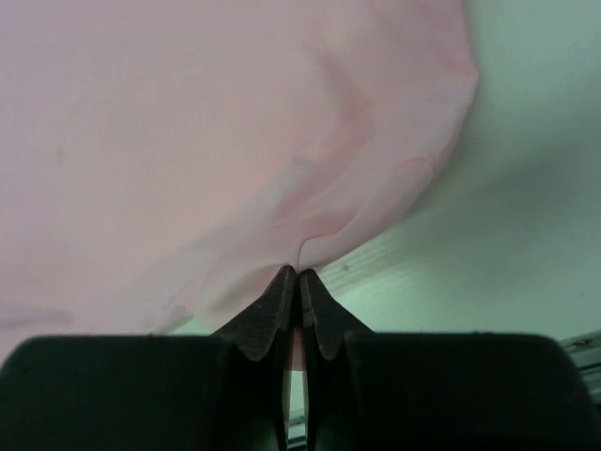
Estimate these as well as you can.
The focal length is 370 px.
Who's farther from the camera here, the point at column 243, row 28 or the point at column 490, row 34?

the point at column 243, row 28

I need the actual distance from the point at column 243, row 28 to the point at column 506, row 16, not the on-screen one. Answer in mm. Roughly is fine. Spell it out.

one hundred fifty millimetres

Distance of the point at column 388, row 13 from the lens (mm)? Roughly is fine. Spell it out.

two hundred seven millimetres

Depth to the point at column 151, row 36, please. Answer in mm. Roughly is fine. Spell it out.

two hundred forty-seven millimetres

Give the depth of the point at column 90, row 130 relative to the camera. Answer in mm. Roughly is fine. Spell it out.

two hundred seventy-six millimetres

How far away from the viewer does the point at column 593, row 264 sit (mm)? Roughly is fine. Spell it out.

two hundred eleven millimetres

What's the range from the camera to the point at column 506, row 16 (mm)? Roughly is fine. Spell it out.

one hundred ninety-four millimetres

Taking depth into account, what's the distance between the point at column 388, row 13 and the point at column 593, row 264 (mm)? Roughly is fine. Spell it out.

one hundred eighty-six millimetres

